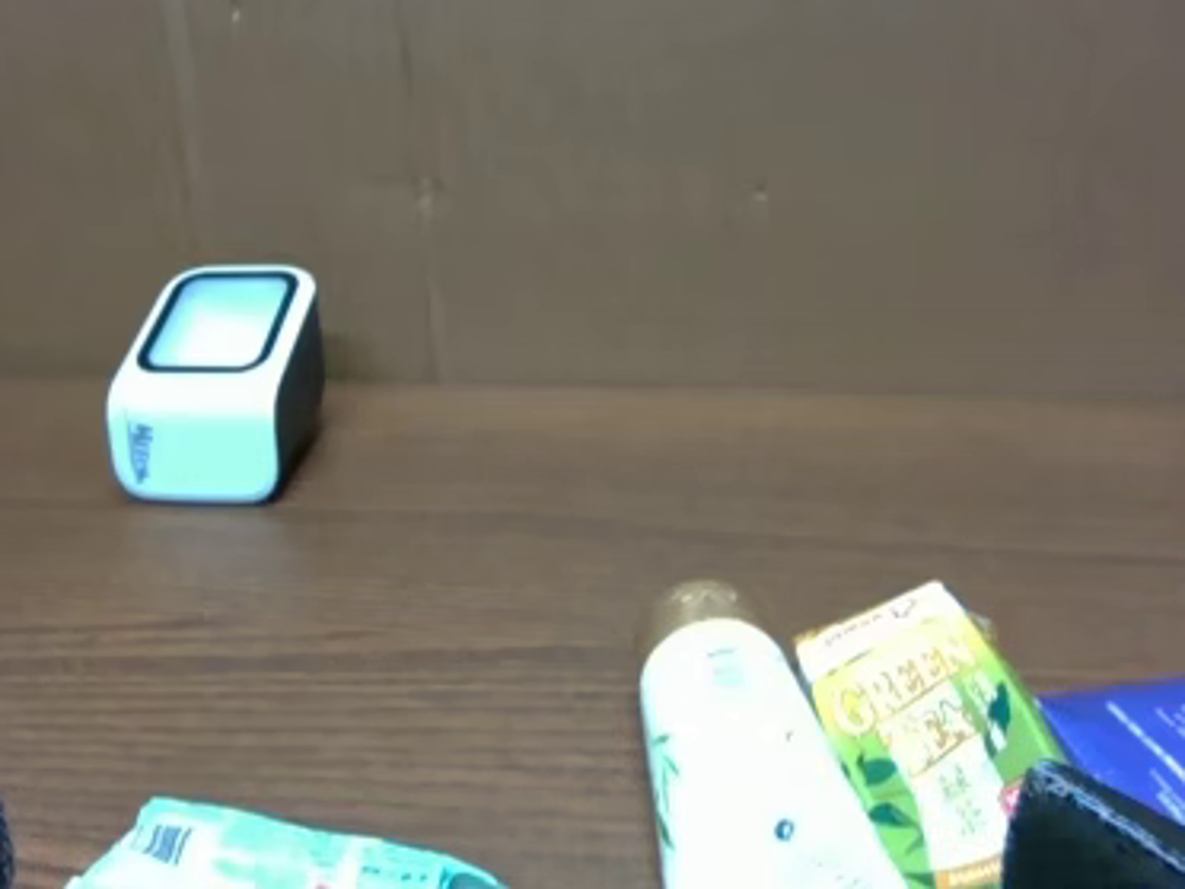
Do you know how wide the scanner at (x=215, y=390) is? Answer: Approx. 11.2 centimeters.
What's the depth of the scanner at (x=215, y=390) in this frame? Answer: Approx. 51.3 centimeters.
